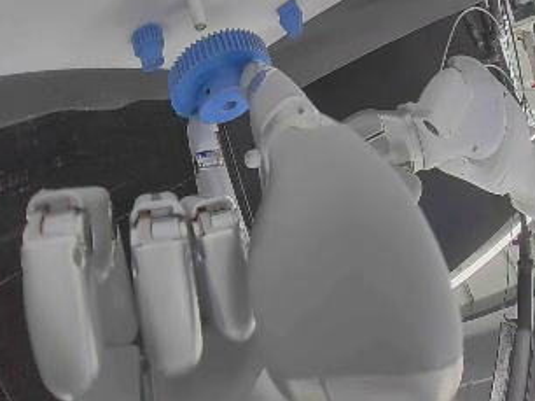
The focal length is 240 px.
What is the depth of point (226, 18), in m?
0.18
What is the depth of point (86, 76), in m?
0.14
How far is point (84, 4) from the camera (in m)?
0.09
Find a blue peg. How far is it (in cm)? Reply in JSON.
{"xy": [147, 44], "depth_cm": 13.5}
